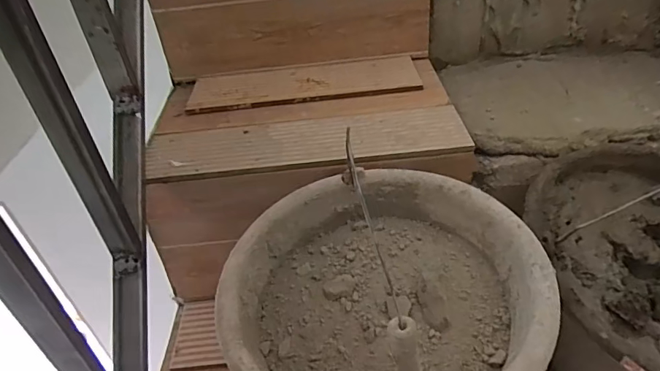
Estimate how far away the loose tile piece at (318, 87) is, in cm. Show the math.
Opposite edges: (189, 96), (417, 71)
Real span ≈ 33.3 cm
Span in pixels = √((417 − 189)² + (96 − 71)²) = 229 px
Focal length ≈ 460 px
Distance = focal length × real span / span in pixels = 460 × 33.3 / 229 = 66.9 cm
